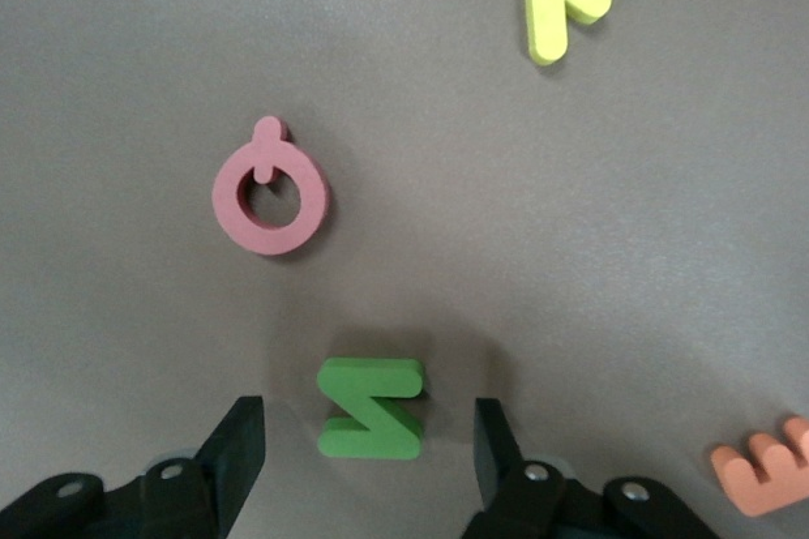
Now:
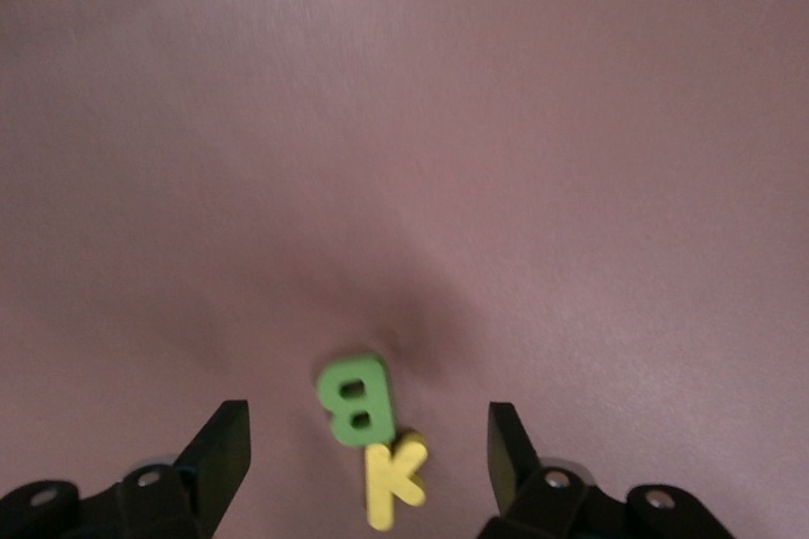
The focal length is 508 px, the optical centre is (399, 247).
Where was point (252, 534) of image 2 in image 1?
[371, 114]
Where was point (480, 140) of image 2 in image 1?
out of view
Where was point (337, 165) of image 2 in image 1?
out of view
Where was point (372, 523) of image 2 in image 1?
[541, 54]
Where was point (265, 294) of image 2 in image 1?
out of view
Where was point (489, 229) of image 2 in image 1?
out of view
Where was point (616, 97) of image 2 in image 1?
out of view
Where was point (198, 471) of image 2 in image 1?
on the gripper
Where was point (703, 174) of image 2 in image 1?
out of view
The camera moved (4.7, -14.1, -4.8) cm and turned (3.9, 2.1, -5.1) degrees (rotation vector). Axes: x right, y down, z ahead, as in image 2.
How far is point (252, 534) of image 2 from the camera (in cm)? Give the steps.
Match in image 1: (371, 114)
Lens distortion: small
With the camera's turn undone = (371, 114) rotated by (-3.9, -2.1, 5.1) degrees = (363, 147)
Shift in y = 147 - 534 = -387 px
Pixels from centre = 147 - 247 = -100 px
Depth = (focal length * move down - pixels from centre * move ahead) / shift = (508 * (-14.1) - (-100) * (-4.8)) / (-387) = (-7162.8 - 480) / (-387) = -7642.8 / (-387) = 19.7 cm
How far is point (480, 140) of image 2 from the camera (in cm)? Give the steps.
Match in image 1: out of view, so can't triangulate
Estimated depth: about 18.0 cm
